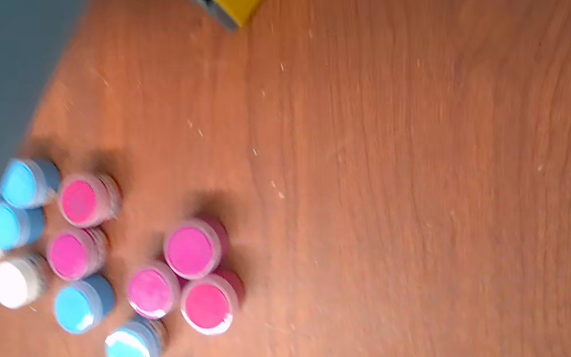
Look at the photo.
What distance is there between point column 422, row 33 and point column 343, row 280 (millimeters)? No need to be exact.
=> 137 millimeters.
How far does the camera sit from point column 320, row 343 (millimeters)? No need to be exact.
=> 297 millimeters.
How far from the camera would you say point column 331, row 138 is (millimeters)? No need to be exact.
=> 289 millimeters.
